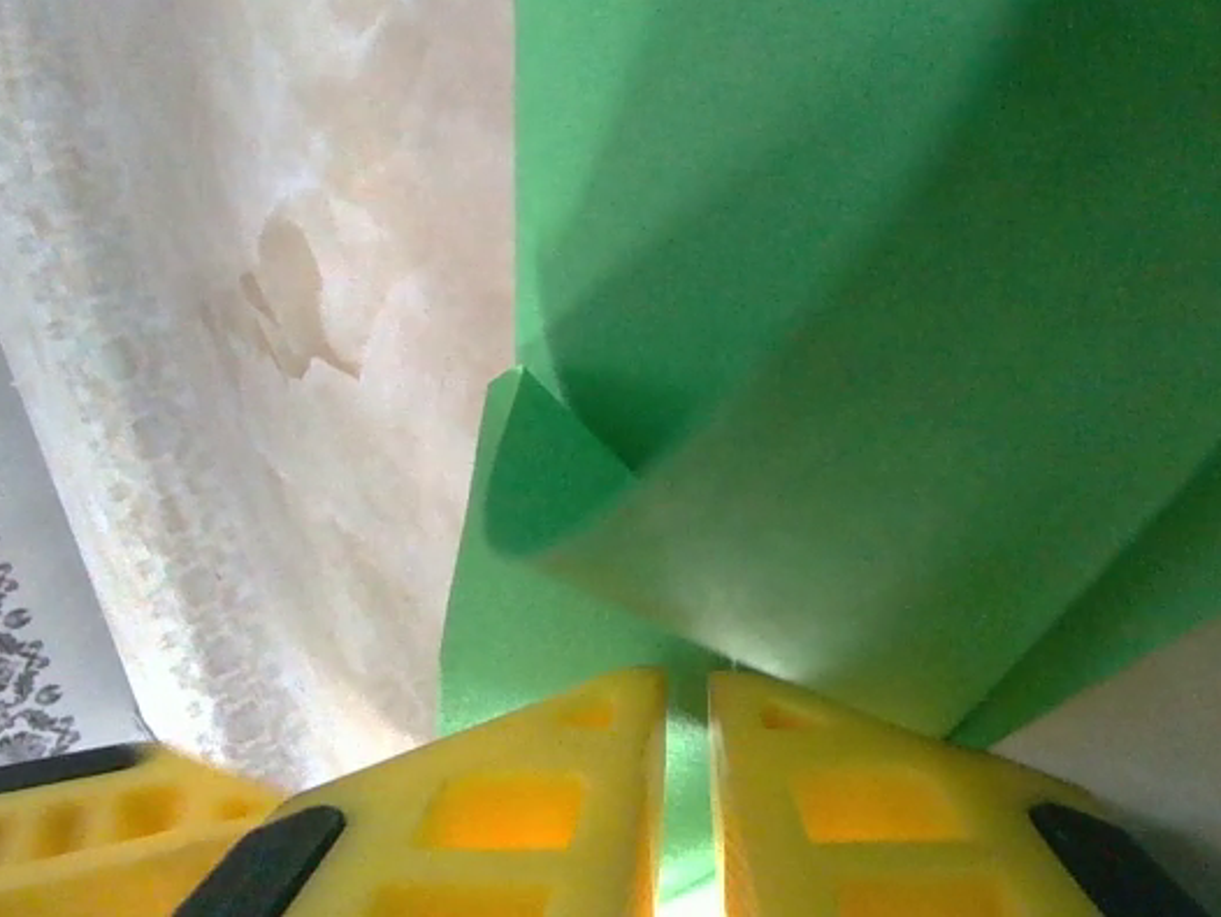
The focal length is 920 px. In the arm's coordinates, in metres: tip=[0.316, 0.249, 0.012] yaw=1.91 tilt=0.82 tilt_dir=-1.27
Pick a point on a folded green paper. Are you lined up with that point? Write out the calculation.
Folded green paper: pixel (878, 268)
Spot straight below the gripper: (698, 714)
Error right in the picture ≈ 0.016 m
Error up in the picture ≈ 0.052 m
Picture right, in the arm's axes = (cos(yaw), sin(yaw)) = (cos(1.91), sin(1.91)) = (-0.333, 0.943)
Picture up, in the arm's axes = (-sin(yaw), cos(yaw)) = (-0.943, -0.333)
Move = error right * picture right + error up * picture up = 0.016 * (-0.333, 0.943) + 0.052 * (-0.943, -0.333) = (-0.054, -0.002) m
Target = tip + move = (0.316, 0.249) + (-0.054, -0.002) = (0.262, 0.247) m
Distance to move = sqrt((-0.054)^2 + (-0.002)^2) = 0.054 m
Lined up (within 0.02 m)? 0.054 >= 0.02, so no
